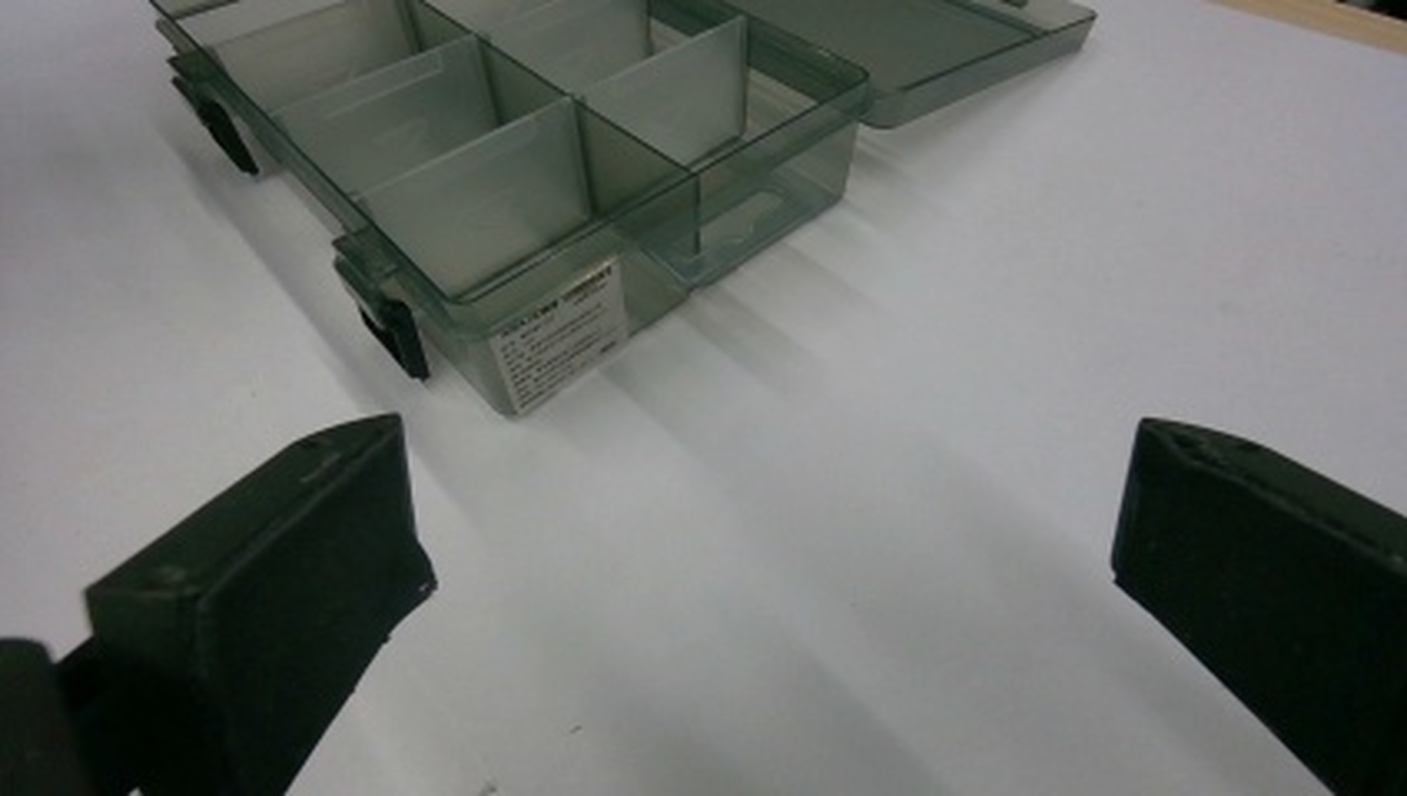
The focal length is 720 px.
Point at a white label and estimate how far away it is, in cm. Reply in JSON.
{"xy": [572, 330], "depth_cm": 16.9}
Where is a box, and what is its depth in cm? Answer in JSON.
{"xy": [559, 154], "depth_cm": 19.5}
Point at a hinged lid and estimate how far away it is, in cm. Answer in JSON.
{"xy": [940, 48], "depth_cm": 28.0}
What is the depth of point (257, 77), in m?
0.221
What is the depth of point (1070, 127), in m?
0.247
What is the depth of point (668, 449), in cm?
17.2
